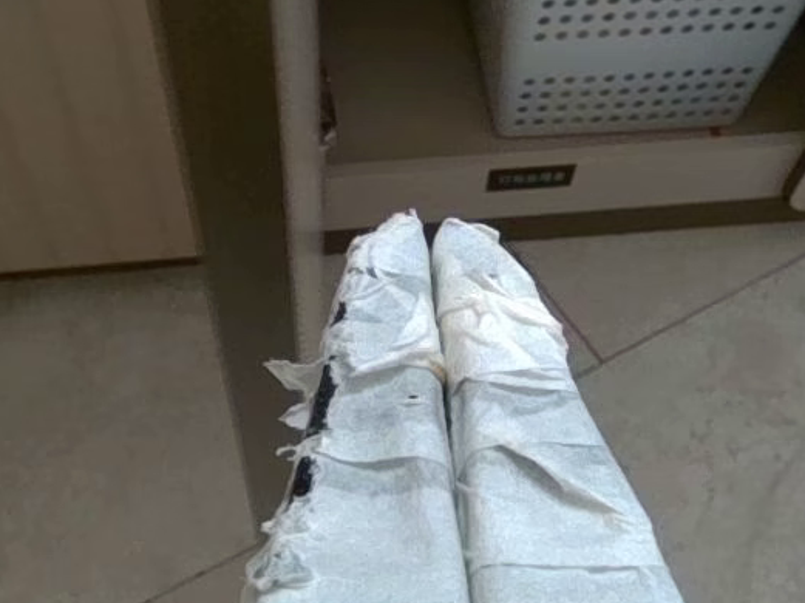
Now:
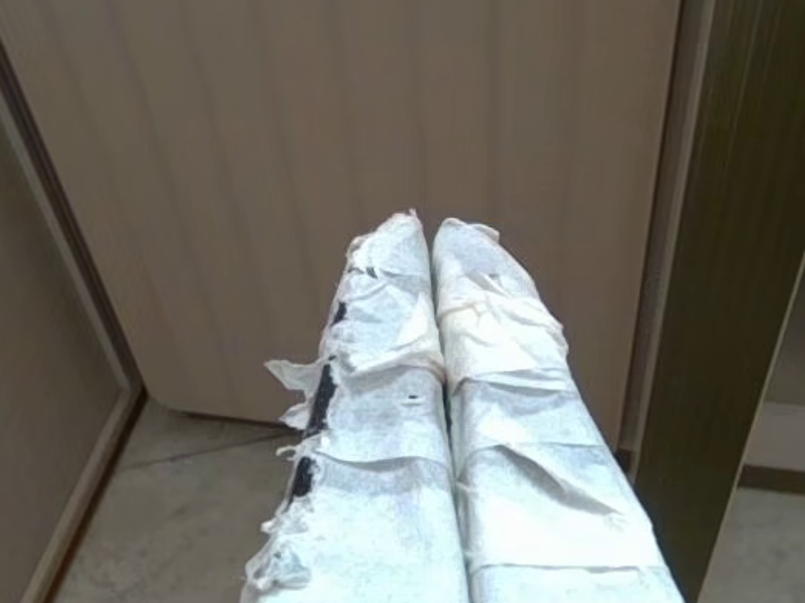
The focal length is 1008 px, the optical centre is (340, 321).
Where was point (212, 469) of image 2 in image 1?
out of view
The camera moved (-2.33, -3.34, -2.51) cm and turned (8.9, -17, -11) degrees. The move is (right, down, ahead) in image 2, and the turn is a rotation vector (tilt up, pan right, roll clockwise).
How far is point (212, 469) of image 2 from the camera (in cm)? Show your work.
Match in image 1: out of view, so can't triangulate
Depth by eye: about 93.9 cm
